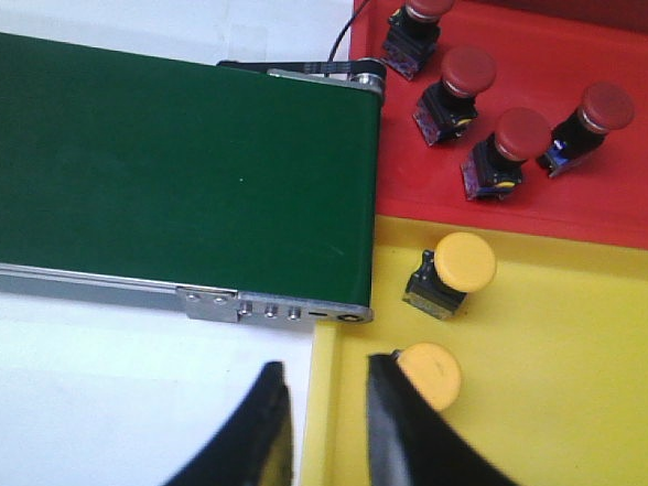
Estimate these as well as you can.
1. Is it false that the red tray at (x=619, y=198) sits left of the photo's centre?
yes
2. Which side should I shove the yellow button at (x=465, y=259) from, right or left, so it slides out of the frame across the more distant side edge?
right
